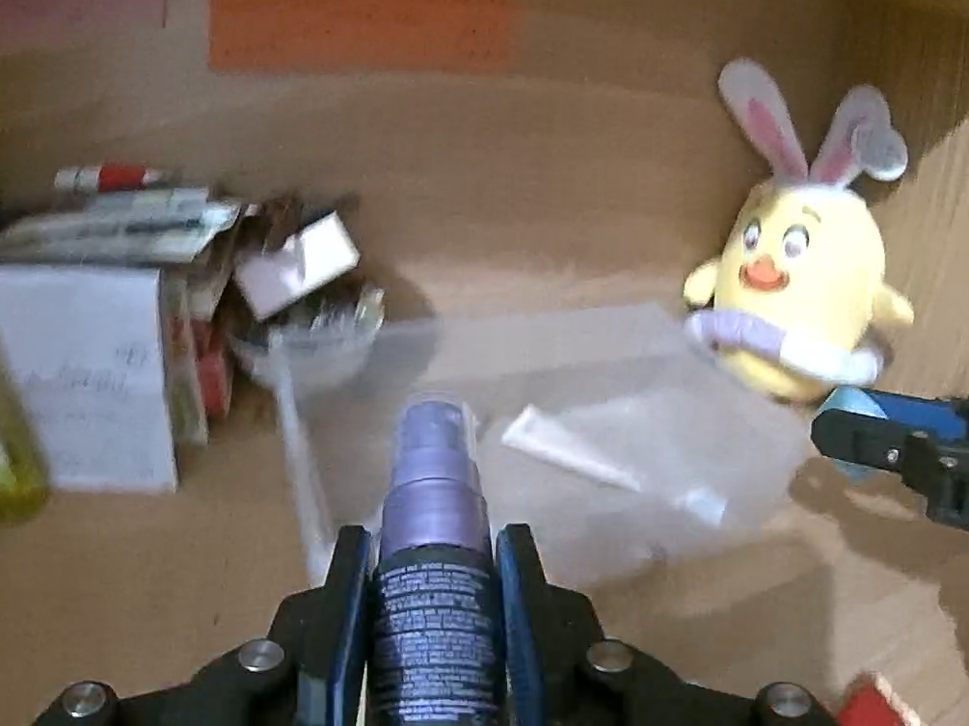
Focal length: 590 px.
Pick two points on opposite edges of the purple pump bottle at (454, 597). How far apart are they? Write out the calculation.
Real size ≈ 2.2 cm
Edges: (375, 593), (499, 600)
Size in pixels = √((499 − 375)² + (600 − 593)²) = 124 px
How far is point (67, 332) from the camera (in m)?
0.255
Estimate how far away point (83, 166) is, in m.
0.338
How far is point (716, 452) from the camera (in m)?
0.341
